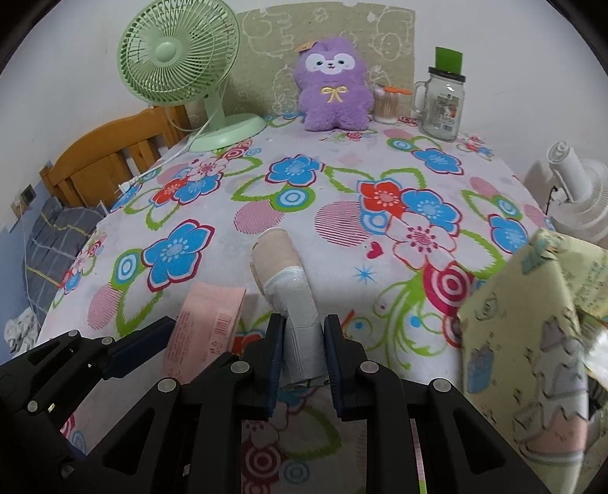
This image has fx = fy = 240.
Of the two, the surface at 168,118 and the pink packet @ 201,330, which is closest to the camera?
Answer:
the pink packet @ 201,330
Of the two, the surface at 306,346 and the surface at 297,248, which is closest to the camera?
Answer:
the surface at 306,346
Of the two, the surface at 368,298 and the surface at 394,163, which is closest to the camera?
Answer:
the surface at 368,298
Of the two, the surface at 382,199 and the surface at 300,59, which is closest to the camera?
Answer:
the surface at 382,199
